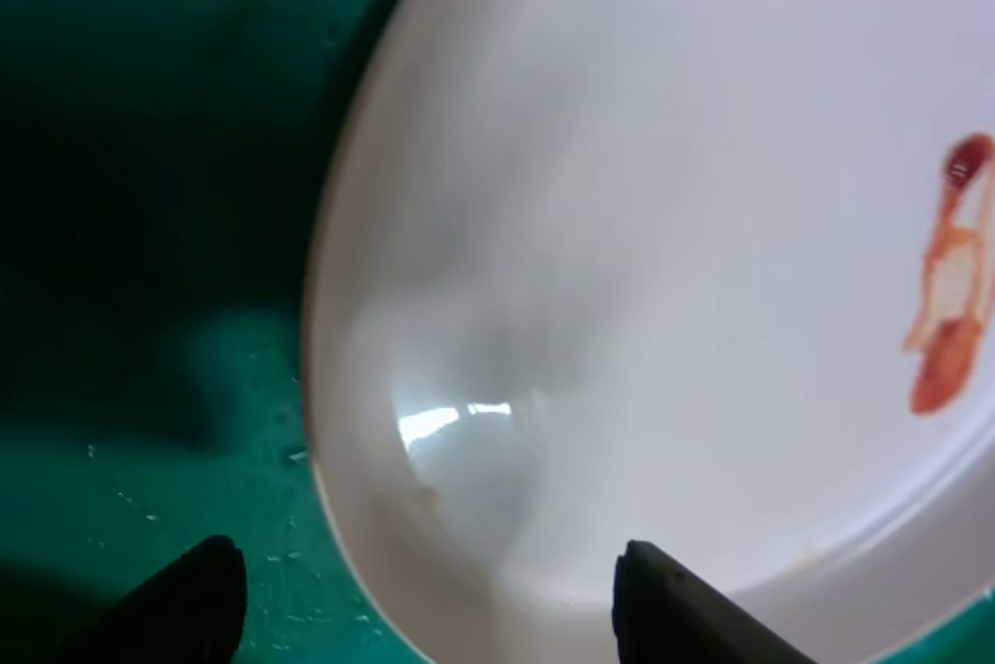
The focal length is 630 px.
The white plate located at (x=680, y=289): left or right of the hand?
Right.
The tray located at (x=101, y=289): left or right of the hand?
Left.
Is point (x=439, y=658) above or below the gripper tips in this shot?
Below.
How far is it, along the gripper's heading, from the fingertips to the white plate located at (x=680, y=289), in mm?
43 millimeters.
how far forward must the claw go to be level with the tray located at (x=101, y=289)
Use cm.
2.0 centimeters.
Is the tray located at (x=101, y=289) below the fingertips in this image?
No.
